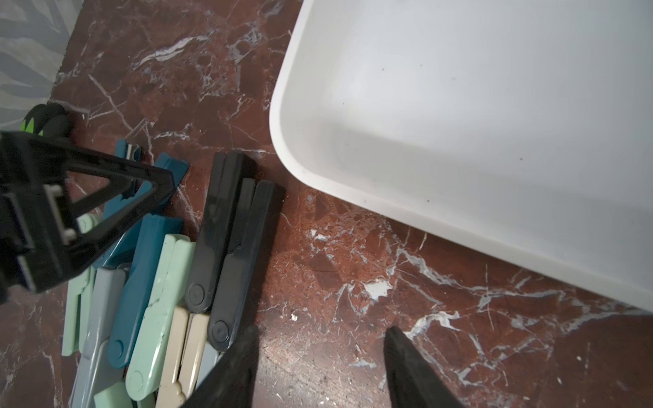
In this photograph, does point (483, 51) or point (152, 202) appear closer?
point (152, 202)

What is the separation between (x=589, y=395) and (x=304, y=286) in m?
0.20

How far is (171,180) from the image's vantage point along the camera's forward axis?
0.572 feet

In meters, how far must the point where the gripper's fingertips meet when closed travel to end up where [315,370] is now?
0.13

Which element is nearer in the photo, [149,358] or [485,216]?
[485,216]

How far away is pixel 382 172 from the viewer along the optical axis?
0.647 ft

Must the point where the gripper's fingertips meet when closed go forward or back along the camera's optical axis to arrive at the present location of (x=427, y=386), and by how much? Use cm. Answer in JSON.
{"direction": "back", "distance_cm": 3.2}

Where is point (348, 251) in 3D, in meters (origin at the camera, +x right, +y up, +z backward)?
(0.026, -0.037, -0.200)

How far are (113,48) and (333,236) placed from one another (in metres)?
0.41

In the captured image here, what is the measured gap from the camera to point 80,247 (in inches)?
4.63

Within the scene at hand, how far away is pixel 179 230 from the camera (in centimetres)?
24.9

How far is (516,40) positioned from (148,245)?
36.8cm

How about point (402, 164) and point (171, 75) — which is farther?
point (171, 75)

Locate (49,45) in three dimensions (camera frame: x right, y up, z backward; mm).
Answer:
(-472, 263, -400)

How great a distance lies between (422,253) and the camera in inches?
7.23

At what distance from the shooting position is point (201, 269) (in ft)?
0.68

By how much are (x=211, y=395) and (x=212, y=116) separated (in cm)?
26.5

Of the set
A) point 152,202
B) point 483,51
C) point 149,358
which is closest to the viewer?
point 152,202

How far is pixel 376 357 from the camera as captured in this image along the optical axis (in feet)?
0.60

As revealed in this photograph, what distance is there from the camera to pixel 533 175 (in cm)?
16.8

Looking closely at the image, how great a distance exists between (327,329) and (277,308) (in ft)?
0.16

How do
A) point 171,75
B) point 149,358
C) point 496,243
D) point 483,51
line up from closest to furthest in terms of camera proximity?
point 496,243, point 483,51, point 149,358, point 171,75

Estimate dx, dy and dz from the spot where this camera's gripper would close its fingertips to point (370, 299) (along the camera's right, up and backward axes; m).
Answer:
(0.043, -0.022, -0.095)

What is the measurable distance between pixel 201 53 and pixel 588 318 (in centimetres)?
42.6

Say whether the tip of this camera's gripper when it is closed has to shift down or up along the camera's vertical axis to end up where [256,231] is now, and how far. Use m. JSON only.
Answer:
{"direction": "up", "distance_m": 0.030}

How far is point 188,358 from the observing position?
0.667ft

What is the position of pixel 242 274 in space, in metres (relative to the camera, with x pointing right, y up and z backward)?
(-0.065, -0.055, -0.196)
